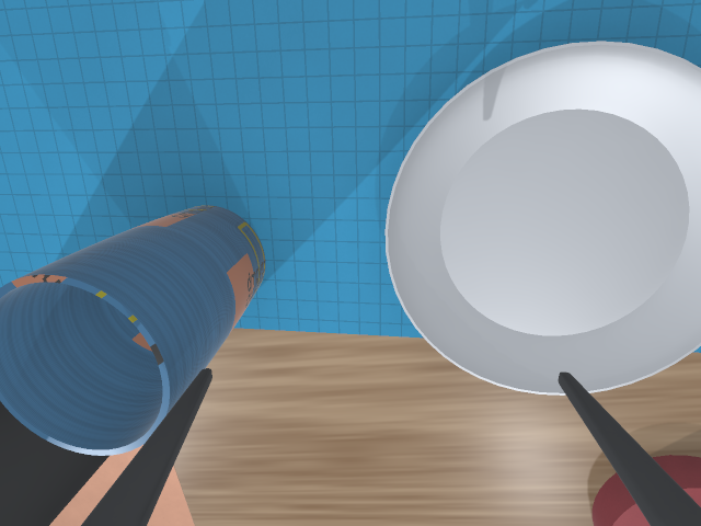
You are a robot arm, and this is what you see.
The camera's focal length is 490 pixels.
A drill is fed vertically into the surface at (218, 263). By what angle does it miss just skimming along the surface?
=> 2°
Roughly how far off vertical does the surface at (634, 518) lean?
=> 90°
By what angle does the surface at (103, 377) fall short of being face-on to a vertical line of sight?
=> 88°
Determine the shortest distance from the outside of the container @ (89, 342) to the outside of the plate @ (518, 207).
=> 5 cm
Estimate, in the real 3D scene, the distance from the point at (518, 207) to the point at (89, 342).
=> 16 cm
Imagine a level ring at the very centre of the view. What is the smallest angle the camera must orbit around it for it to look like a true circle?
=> 22°
